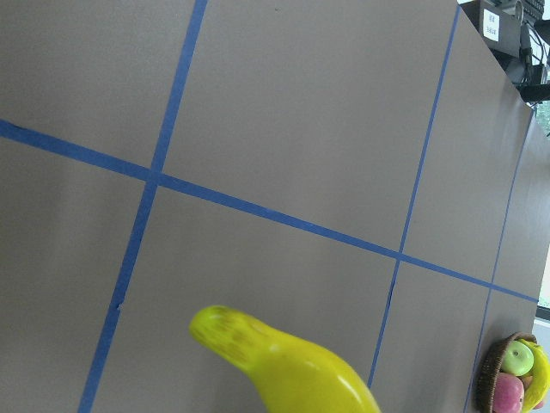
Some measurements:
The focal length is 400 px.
For the top banana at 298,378, the stationary target, which direction must the green apple be moved horizontally in the image? Answer: left
Compared to the top banana, does the wicker basket at 491,365 lie to the left or the right in this wrist-camera image? Answer: right
Look at the wicker basket at 491,365. Is the top banana farther from the camera than that, or closer? Answer: closer
I'm curious, is the green apple narrower than 30 millimetres? Answer: no
When the green apple is moved over to the top banana, does it end up farther from the camera or closer to it? Answer: closer
